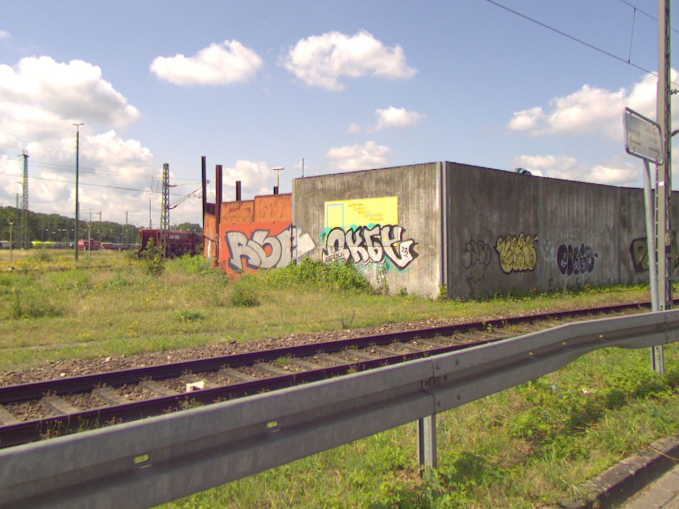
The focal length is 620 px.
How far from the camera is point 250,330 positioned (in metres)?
11.6

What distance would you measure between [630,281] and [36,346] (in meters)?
24.7

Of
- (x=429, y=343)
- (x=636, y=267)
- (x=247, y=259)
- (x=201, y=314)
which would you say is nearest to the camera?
(x=429, y=343)

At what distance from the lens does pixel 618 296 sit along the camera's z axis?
21.3m

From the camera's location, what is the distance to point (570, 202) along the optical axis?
81.5 feet

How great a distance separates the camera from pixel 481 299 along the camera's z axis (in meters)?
19.9

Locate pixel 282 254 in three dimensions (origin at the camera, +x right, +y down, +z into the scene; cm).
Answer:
(-217, -2, 2338)

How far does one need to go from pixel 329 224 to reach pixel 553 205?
8295 mm

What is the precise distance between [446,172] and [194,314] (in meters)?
9.51

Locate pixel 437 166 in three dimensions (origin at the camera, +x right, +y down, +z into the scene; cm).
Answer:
(284, -251, 1919)

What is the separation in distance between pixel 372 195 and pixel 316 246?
2.90m

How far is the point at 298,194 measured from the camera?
22791 millimetres

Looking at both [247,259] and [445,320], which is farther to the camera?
[247,259]

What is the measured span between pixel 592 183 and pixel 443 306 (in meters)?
11.7

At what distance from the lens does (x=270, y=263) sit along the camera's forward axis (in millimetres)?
23882

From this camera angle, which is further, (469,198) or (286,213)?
(286,213)

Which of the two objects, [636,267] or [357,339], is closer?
[357,339]

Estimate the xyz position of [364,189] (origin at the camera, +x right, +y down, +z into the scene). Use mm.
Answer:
(776, -2047, 20884)

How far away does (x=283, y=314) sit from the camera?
1251 centimetres

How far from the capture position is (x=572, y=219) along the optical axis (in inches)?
983

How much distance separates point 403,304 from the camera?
17.7 meters

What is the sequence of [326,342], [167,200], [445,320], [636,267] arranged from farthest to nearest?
[167,200]
[636,267]
[445,320]
[326,342]

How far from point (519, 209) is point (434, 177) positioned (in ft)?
14.3
